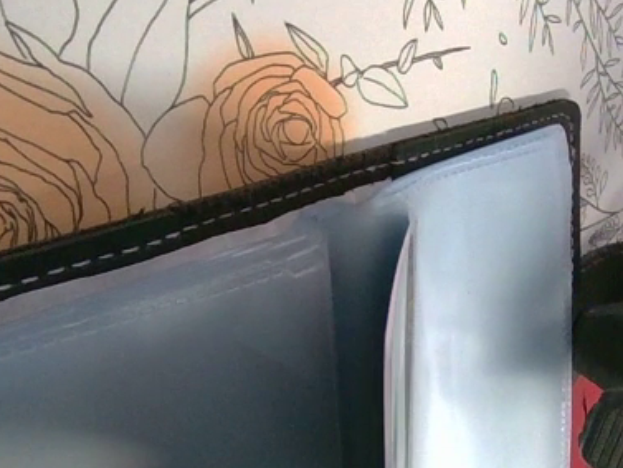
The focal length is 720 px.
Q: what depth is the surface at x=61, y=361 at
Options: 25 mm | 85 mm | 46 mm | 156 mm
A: 85 mm
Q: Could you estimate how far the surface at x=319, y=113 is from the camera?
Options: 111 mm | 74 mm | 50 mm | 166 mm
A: 111 mm
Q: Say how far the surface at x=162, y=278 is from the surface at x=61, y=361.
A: 16 mm
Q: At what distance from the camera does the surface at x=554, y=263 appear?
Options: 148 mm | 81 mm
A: 148 mm
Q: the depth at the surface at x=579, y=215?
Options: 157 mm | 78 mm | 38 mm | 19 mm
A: 157 mm
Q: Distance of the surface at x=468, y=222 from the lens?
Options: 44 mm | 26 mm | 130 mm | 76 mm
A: 130 mm
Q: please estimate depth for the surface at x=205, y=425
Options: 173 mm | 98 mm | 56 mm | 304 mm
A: 98 mm
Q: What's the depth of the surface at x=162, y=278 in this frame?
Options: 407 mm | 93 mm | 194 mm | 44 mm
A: 93 mm
